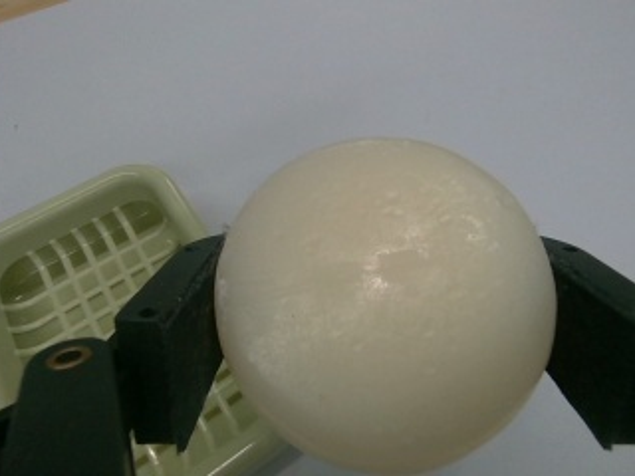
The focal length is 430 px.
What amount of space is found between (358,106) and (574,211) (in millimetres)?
118

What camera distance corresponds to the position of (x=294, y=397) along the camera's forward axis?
2.61 inches

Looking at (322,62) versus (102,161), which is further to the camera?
(322,62)

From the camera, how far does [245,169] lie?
0.211m

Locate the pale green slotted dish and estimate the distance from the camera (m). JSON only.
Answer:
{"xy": [78, 288], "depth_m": 0.166}

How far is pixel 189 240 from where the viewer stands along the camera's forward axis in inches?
6.26

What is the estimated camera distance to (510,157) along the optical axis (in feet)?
0.695

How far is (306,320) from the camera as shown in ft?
0.225

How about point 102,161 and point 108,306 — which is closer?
point 108,306

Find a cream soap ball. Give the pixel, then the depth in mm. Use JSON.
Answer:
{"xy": [385, 308], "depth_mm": 67}

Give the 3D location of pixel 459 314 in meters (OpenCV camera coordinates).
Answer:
(0.022, 0.012, 0.066)

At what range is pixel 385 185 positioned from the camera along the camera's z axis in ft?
0.247

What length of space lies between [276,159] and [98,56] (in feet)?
0.426

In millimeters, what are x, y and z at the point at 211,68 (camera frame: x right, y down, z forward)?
(-60, -96, 244)

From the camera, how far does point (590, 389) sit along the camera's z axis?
7.3 centimetres

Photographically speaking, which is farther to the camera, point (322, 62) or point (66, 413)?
point (322, 62)

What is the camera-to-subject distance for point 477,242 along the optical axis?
0.070 meters

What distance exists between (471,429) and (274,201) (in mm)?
50

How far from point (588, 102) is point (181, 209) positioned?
21.9 cm
